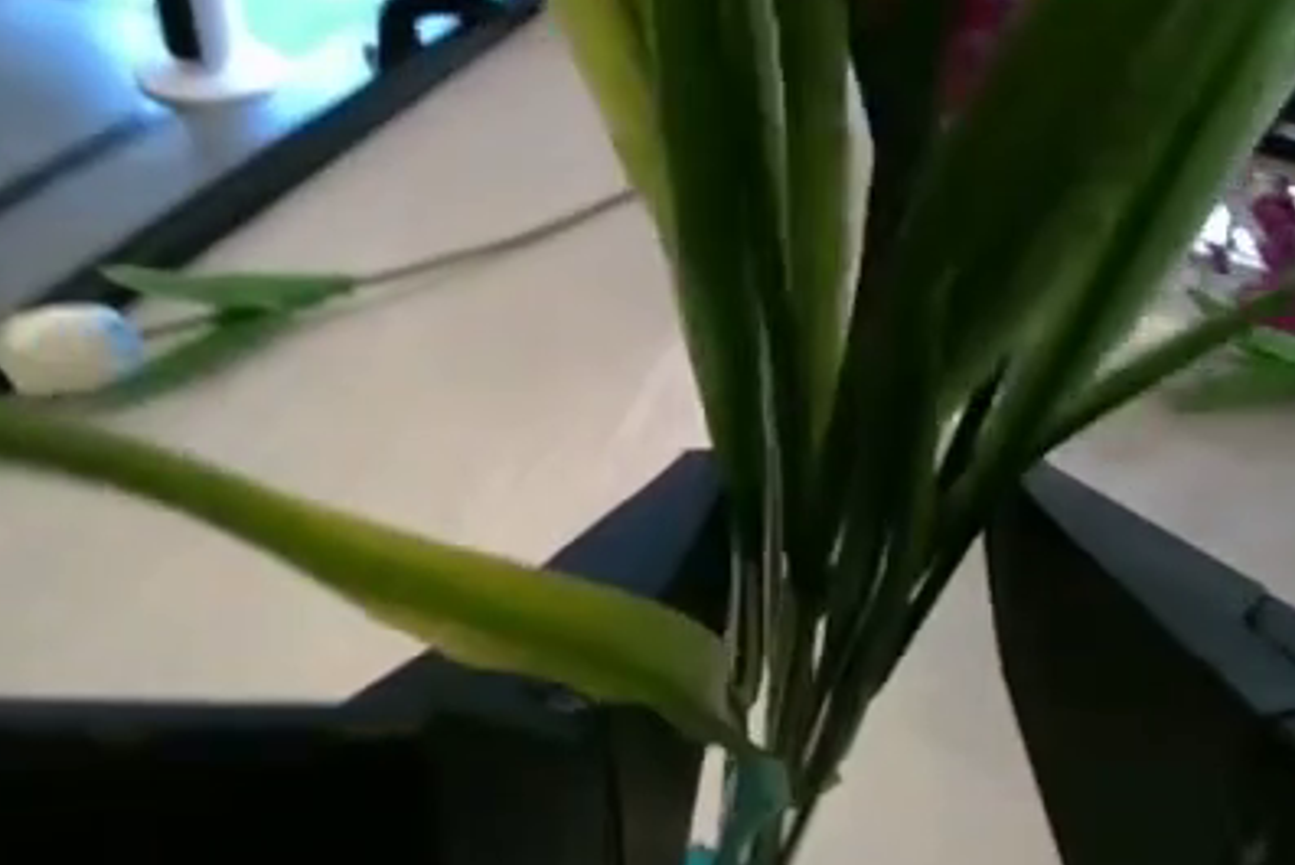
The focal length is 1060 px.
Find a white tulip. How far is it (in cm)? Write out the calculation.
Position in the image: (66, 347)
Edges: (60, 304), (69, 391)
Apparent span = sqrt((69 - 60)**2 + (391 - 304)**2) = 87 px
Physical span ~ 3.4 cm
Distance from the camera = focal length * physical span / apparent span = 1060 * 3.4 / 87 = 41.4 cm
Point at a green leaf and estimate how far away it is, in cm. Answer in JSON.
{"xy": [539, 625], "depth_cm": 6.6}
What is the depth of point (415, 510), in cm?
39.2
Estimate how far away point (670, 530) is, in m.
0.09
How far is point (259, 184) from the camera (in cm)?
51.7
